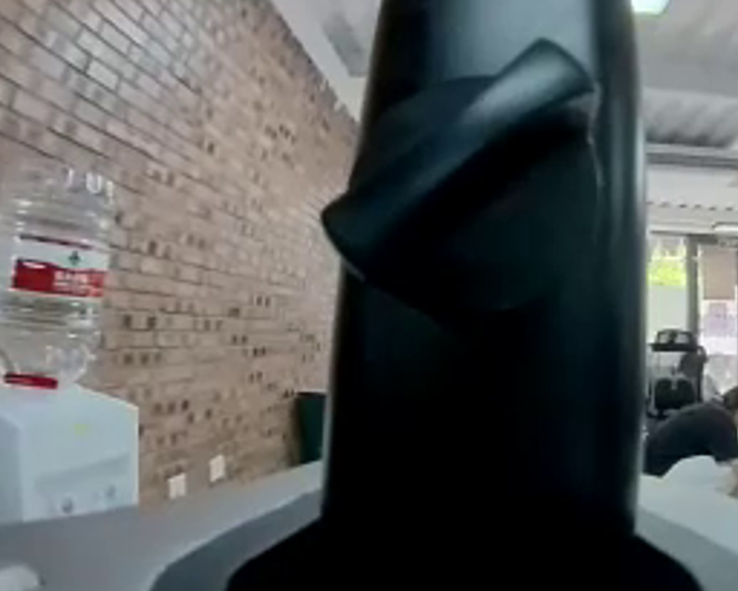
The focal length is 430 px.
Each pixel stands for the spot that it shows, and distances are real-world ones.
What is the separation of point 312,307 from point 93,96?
5.051ft

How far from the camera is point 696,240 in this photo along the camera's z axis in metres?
3.400

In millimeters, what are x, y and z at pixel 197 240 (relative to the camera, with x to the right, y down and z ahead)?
(-588, -178, 1493)

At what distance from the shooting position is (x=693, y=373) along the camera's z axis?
98.68 inches

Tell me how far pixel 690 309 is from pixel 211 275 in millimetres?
4016

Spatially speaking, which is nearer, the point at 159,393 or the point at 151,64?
the point at 151,64

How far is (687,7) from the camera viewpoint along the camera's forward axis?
4.926 ft

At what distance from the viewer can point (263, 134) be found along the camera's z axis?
1.775m

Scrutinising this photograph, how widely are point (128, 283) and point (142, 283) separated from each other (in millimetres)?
58

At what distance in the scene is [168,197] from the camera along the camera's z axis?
1.333 m

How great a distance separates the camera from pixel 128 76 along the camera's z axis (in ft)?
3.570

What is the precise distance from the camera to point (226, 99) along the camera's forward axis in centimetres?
150.6

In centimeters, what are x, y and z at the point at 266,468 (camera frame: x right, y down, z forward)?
(-48.2, 78.4, 198.9)

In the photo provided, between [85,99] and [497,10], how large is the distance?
1.248 m

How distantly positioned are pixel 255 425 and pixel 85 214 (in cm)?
134.0

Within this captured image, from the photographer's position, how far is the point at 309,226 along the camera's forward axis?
7.492ft

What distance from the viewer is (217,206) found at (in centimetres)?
157.1

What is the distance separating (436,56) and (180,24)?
1509 millimetres

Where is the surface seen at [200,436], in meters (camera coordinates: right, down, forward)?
(-0.612, 0.503, 1.562)
